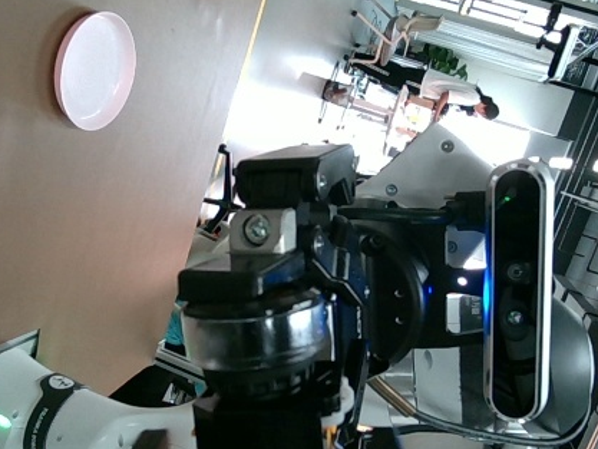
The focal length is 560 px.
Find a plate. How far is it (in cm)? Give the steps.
Location: (96, 56)
Endpoints: (95, 13), (95, 129)
Size in the image = 129 − 13 = 116 px
Actual size ≈ 17.8 cm
Depth = focal length × actual size / size in the image = 560 × 17.8 / 116 = 85.9 cm
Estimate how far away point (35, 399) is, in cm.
83.7
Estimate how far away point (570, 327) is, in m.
0.311
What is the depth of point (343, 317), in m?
0.267
